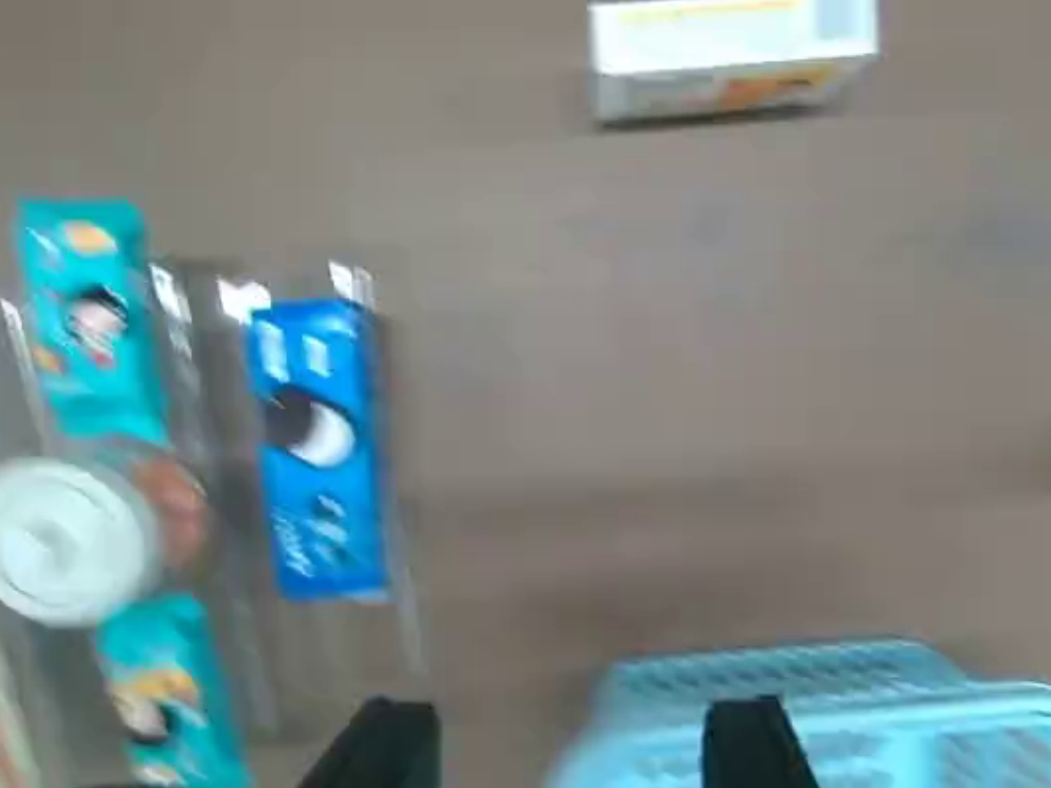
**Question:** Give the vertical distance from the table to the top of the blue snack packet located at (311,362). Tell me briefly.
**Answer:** Its top is 8.6 centimetres up.

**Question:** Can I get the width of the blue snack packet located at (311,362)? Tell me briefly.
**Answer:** Roughly 6.8 centimetres.

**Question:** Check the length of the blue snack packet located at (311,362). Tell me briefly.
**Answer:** Probably 17.5 centimetres.

